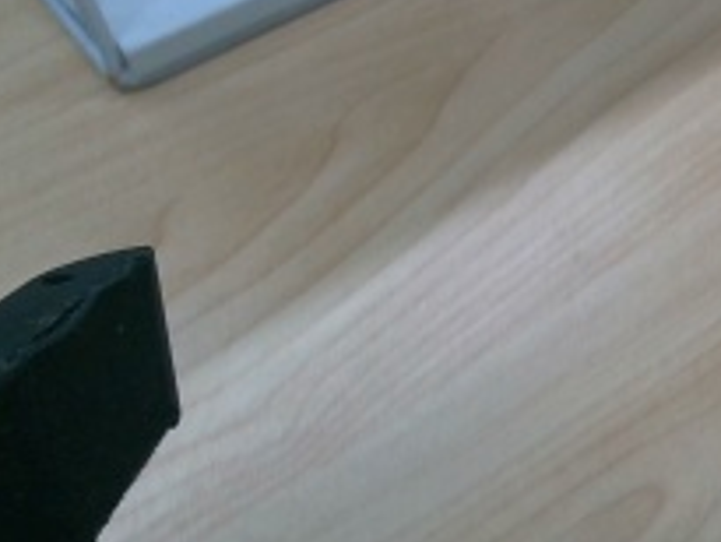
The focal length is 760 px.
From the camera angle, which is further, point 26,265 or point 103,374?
point 26,265

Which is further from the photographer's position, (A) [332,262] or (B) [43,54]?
(B) [43,54]

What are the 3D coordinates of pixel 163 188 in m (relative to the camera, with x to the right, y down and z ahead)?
(-0.051, -0.022, 0.214)

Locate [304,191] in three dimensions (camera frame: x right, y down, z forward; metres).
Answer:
(-0.014, -0.021, 0.208)

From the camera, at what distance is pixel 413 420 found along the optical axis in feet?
0.551

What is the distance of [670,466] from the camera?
154mm

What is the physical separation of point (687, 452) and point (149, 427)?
11.9 cm

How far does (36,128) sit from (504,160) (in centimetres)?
13.2

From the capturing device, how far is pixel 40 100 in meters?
0.239

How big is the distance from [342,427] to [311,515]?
2.0 cm

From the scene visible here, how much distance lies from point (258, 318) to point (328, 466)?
4.2 cm

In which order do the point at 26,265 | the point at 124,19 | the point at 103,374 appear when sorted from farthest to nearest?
the point at 124,19 > the point at 26,265 > the point at 103,374

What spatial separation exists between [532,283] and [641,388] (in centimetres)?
3.7

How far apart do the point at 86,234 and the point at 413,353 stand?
0.092 m

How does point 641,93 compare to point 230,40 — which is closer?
point 641,93

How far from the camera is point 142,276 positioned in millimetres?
83

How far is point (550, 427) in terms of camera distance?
16.3 cm

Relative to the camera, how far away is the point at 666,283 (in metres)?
0.179

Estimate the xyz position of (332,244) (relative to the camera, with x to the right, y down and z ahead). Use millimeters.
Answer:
(-6, -7, 197)

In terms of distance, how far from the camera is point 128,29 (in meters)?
0.231

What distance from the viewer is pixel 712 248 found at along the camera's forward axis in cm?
18.3

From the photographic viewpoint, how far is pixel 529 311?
180 millimetres

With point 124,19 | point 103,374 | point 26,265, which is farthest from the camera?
point 124,19
